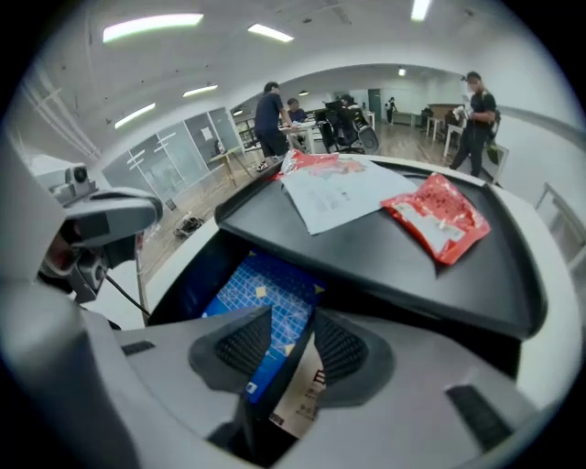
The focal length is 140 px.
Estimate how far the surface at (287, 250) lies from the surface at (215, 284) in the physical scene. Round it. Don't use digits.
eleven centimetres
How far are the surface at (265, 219) and the surface at (343, 230) from each other? Round it. Don't use digits.
six centimetres
distance camera the surface at (343, 230)
Round it. Don't use digits.
eight centimetres
